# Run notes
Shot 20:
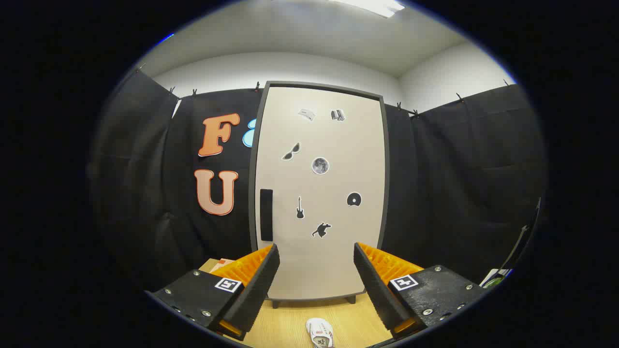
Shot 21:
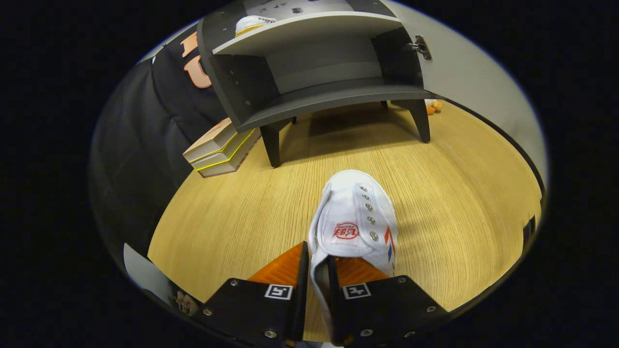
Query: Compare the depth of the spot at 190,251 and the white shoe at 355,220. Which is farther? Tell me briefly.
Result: The spot at 190,251, I'd say.
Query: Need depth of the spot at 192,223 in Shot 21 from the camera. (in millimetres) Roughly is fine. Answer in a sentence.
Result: It's roughly 263mm from the lens.
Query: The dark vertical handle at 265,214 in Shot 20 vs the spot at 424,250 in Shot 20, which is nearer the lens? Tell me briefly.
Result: The dark vertical handle at 265,214 in Shot 20.
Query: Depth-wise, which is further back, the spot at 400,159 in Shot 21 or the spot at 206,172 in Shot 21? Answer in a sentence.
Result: That's the spot at 206,172 in Shot 21.
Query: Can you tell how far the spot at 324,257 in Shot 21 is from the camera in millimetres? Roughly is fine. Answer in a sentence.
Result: I'd say 111mm.
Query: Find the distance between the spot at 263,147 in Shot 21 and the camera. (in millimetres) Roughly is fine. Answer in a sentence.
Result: I'd estimate 420mm.
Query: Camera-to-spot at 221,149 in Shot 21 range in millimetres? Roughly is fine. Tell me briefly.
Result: 315mm.
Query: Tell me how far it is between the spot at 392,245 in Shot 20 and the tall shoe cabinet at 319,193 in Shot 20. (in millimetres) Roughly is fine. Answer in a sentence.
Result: They're about 1085mm apart.
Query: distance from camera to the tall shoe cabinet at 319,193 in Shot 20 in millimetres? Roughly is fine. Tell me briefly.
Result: Looks like 371mm.
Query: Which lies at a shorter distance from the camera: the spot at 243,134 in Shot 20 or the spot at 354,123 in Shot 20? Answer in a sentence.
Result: The spot at 354,123 in Shot 20 is nearer.
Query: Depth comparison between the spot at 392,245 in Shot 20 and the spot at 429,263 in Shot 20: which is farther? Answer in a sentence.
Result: The spot at 392,245 in Shot 20 sits farther back.
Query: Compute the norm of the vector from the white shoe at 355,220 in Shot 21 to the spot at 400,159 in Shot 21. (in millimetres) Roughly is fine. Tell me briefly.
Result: Around 164mm.
